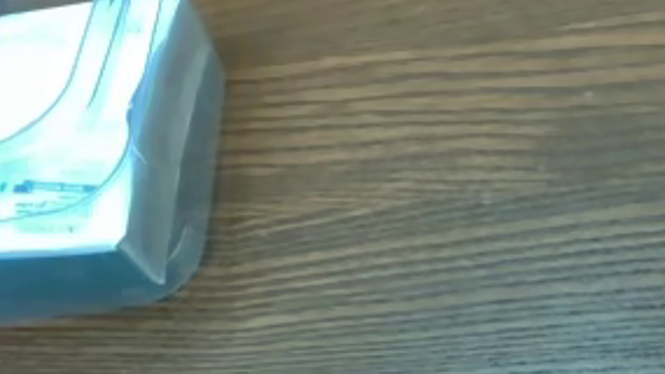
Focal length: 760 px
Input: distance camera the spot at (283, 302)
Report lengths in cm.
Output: 25.3 cm.
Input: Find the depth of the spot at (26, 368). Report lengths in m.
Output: 0.265 m.
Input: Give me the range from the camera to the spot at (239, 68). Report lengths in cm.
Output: 32.0 cm.
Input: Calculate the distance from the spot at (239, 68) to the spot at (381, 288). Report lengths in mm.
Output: 124 mm.
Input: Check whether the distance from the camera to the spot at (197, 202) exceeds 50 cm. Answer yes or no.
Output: No.
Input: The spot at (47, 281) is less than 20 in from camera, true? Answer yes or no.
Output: Yes.
